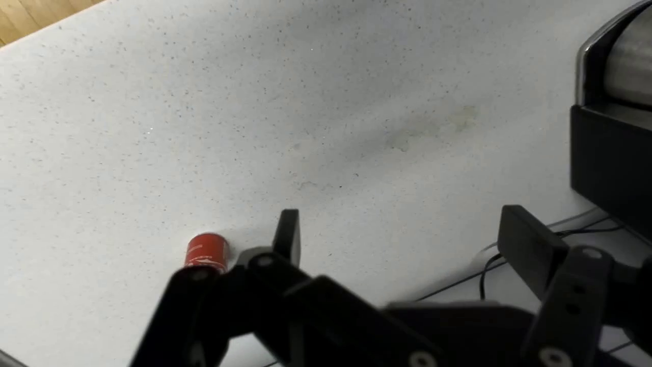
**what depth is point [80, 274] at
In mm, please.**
around 520 mm

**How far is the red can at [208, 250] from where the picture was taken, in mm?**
around 497 mm

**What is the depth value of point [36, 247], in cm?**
around 48.5 cm

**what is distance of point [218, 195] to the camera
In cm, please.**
around 50.4 cm

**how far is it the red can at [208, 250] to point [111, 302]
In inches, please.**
around 7.7 in

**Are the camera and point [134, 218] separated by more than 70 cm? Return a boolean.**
false

